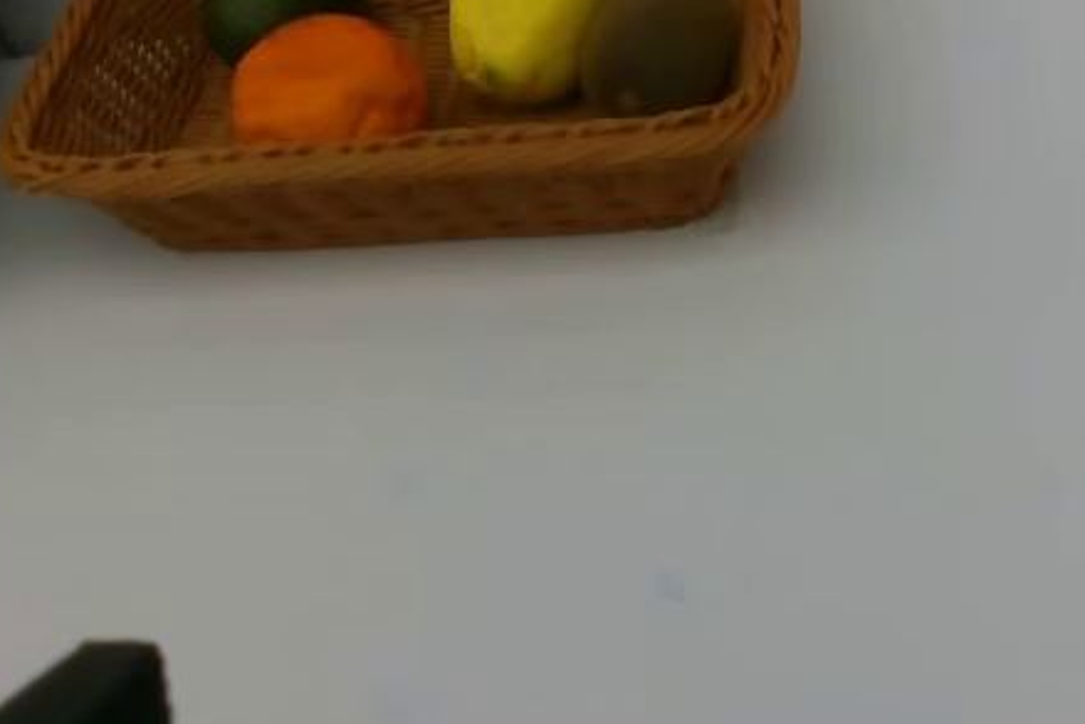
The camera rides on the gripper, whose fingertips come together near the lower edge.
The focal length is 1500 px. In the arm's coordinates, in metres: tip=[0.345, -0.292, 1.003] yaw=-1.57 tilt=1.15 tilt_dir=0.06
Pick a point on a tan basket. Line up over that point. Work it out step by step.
Tan basket: at (423, 181)
Where the gripper would land: below the image
Offset right in the image ~ -0.094 m
Offset up in the image ~ 0.315 m
Image right, in the arm's axes = (cos(yaw), sin(yaw)) = (cos(-1.57), sin(-1.57)) = (0.001, -1.000)
Image up, in the arm's axes = (-sin(yaw), cos(yaw)) = (1.000, 0.001)
Move = offset right * image right + offset up * image up = -0.094 * (0.001, -1.000) + 0.315 * (1.000, 0.001) = (0.315, 0.094) m
New position = tip + move = (0.345, -0.292) + (0.315, 0.094) = (0.660, -0.198) m
Distance to move = sqrt(0.315**2 + 0.094**2) = 0.329 m
Lined up before the move (within 0.02 m)? 0.329 >= 0.02, so no
